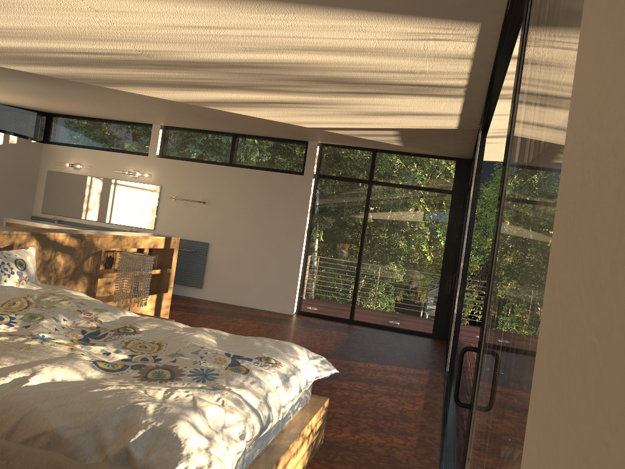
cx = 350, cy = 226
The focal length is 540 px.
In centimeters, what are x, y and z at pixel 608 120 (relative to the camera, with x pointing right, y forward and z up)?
(16, 32, 6)

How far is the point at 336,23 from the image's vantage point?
112 inches

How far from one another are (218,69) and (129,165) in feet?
17.2

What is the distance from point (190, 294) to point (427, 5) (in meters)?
6.29

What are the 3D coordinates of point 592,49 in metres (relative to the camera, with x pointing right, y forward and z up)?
(0.18, 0.40, 0.13)

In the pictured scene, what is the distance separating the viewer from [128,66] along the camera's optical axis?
3477 mm

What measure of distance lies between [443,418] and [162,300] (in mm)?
2947

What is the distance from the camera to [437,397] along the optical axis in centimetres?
451

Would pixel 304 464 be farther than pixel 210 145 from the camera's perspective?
No

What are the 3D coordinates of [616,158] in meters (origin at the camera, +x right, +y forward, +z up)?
(0.15, 0.30, 0.04)

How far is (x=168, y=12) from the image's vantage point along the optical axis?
106 inches

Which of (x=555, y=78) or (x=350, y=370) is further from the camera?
(x=350, y=370)

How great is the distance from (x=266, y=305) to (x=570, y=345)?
24.8 feet

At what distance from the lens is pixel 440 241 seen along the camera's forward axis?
739cm

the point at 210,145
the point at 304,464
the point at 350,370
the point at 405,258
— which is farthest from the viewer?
the point at 210,145

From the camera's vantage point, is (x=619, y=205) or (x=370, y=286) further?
(x=370, y=286)

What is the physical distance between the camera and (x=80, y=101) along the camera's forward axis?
18.1ft

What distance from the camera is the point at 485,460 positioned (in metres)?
1.01

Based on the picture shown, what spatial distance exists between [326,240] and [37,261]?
4.43 meters

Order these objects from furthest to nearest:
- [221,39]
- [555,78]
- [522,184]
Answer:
1. [221,39]
2. [522,184]
3. [555,78]

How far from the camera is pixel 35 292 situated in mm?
2929

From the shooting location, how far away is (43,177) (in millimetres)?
8460

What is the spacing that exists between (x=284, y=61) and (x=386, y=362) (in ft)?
10.9
